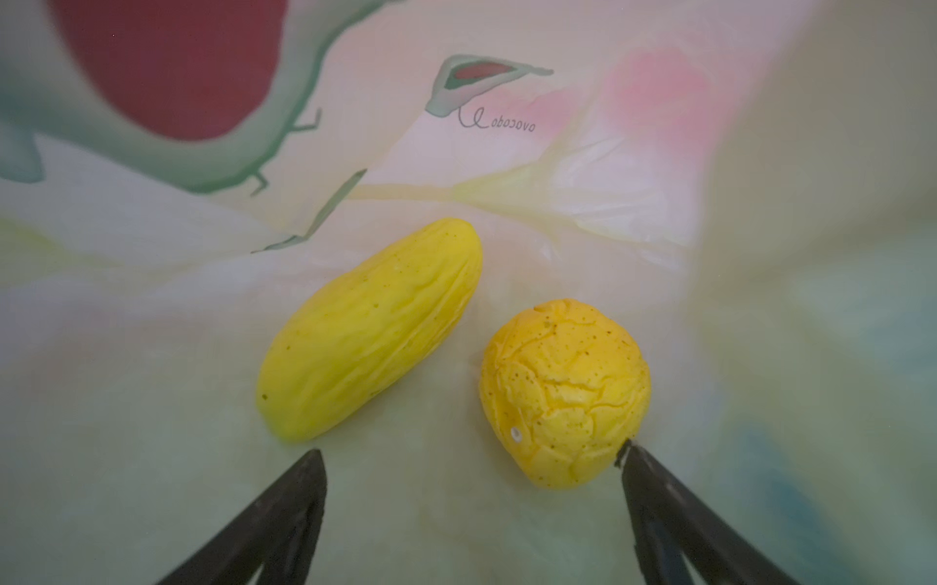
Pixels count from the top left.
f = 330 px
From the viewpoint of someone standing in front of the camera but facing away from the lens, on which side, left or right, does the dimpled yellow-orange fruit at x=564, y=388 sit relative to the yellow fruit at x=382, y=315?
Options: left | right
right
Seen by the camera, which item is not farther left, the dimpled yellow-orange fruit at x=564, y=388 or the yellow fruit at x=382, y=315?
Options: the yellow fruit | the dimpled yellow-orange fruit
the dimpled yellow-orange fruit
